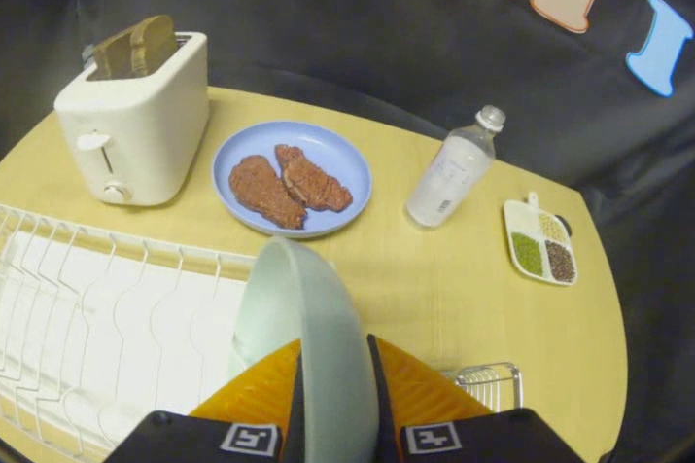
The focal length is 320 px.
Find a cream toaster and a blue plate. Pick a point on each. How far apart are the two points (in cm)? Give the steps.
Cream toaster: pixel (131, 118), depth: about 23.6 cm
Blue plate: pixel (330, 152), depth: about 45.5 cm
Offset across the image: about 18.0 cm
Depth offset = 45.5 - 23.6 = 21.9 cm
Distance = sqrt(offset across the image^2 + depth offset^2) = sqrt(18.0^2 + 21.9^2) = 28.3 cm
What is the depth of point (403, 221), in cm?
42.2
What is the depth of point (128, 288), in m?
0.26
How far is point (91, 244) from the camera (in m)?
0.28
